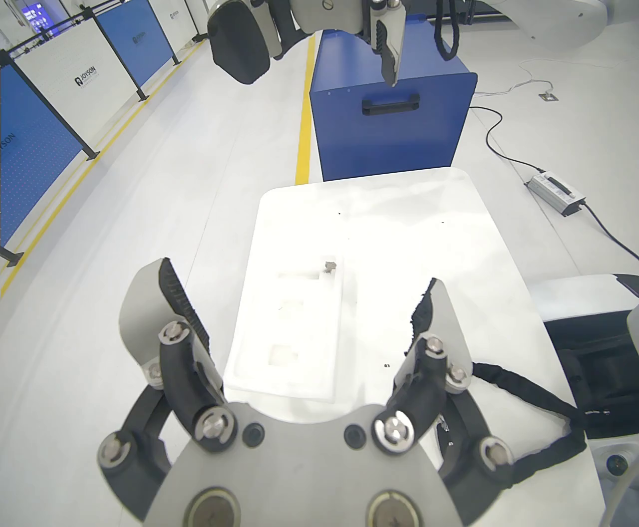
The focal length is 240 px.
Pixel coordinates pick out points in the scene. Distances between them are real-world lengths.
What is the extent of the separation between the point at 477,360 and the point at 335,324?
0.25m

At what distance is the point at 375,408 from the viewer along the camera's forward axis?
6.4 cm

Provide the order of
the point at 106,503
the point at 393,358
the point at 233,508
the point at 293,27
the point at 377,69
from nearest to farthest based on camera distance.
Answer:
the point at 233,508, the point at 293,27, the point at 393,358, the point at 377,69, the point at 106,503

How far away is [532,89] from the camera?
69.96 inches

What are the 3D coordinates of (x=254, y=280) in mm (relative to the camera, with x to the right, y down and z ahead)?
(-114, 30, 535)

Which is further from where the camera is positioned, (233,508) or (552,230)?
(552,230)

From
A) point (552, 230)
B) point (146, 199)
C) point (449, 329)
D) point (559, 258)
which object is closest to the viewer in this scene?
point (449, 329)

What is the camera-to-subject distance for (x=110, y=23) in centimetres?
269.0

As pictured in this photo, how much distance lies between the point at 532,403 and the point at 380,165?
671mm

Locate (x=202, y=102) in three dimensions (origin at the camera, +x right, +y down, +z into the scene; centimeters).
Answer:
(-124.6, -199.9, 280.6)

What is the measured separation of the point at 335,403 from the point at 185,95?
4.06 metres

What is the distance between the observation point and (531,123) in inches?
61.46

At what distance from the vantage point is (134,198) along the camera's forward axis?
77.73 inches

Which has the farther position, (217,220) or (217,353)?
(217,220)

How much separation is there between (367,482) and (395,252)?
1.758 feet

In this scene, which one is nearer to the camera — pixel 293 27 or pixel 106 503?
pixel 293 27

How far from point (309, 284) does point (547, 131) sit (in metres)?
2.15

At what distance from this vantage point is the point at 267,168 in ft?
6.01

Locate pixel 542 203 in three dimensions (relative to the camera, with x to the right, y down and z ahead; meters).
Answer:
(1.273, -0.345, 1.206)

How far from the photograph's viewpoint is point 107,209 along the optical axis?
6.493 ft

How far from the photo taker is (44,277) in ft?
5.51

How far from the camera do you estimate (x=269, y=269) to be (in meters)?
0.55

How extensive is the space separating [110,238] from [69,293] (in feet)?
1.55
